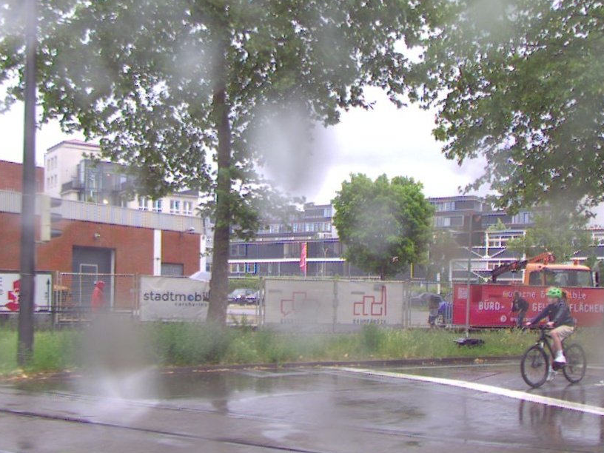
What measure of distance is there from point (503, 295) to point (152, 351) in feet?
53.9

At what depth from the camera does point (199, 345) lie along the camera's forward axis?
557 inches

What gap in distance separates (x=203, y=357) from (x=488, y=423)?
7294 millimetres

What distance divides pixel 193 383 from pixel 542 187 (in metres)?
15.6

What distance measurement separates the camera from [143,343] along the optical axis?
46.7 feet

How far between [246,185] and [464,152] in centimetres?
914

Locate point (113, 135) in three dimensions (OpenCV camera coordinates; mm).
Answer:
(-5700, -2626, 22160)

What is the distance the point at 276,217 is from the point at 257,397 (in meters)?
4.74

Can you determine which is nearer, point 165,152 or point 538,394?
point 538,394

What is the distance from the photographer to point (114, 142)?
73.8 feet

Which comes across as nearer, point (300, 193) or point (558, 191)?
point (300, 193)

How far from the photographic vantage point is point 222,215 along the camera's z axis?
16509 mm

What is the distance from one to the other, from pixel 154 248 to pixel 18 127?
75.9ft

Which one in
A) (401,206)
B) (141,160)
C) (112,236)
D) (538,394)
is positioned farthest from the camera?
(401,206)

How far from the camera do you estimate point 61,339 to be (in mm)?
13461

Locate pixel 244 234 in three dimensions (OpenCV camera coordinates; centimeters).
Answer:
(-144, 20, 1815)

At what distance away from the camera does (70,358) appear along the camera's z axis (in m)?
12.9

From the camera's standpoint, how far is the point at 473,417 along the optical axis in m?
8.84

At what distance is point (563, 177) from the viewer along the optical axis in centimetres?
2604

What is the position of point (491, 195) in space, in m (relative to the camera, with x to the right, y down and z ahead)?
(6.51, -0.98, 25.60)

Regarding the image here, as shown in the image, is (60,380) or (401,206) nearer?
(60,380)

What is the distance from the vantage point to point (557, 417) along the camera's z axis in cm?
1236

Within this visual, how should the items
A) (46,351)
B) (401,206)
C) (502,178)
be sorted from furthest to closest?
(401,206), (502,178), (46,351)
